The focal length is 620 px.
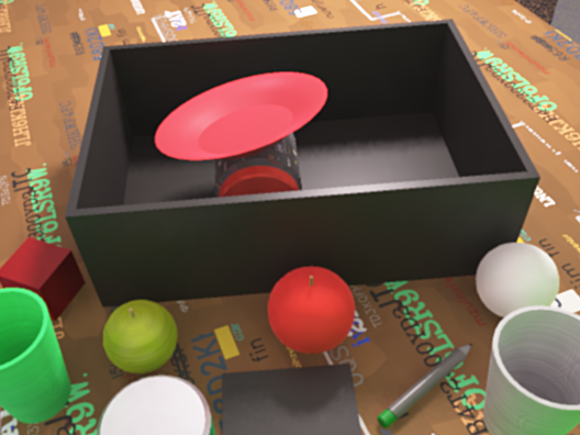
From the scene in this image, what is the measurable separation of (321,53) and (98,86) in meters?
0.243

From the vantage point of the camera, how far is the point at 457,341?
53.2 cm

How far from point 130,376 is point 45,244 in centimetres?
14.8

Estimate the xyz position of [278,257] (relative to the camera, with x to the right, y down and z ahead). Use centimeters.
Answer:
(-1.0, 3.5, 53.9)

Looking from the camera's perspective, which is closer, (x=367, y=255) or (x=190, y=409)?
(x=190, y=409)

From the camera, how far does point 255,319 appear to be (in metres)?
0.553

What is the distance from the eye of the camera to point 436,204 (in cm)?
51.0

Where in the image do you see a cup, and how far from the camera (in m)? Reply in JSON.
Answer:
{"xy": [1, 341], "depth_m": 0.483}

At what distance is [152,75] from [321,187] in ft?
0.742

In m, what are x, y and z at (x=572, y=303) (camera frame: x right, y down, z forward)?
(0.254, 0.077, 0.557)

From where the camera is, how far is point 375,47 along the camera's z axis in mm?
688

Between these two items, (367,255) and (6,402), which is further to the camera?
(367,255)

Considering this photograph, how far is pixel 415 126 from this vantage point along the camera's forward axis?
29.10 inches

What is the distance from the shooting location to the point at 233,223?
50.4cm

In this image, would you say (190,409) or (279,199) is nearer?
(190,409)

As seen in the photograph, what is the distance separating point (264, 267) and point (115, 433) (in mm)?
186

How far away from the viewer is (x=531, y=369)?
478mm

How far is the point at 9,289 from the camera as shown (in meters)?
0.460

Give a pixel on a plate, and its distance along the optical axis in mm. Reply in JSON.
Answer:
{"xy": [241, 116], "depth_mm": 610}

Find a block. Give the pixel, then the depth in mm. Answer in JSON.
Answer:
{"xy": [43, 274], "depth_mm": 534}
